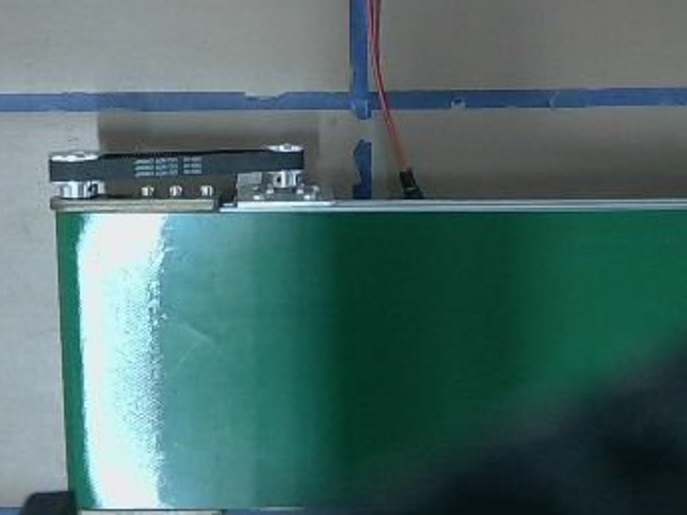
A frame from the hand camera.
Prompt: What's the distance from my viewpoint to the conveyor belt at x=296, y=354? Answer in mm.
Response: 453

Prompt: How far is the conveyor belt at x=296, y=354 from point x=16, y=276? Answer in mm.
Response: 171

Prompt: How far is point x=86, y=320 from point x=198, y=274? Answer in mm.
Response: 59

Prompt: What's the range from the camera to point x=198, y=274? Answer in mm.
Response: 442

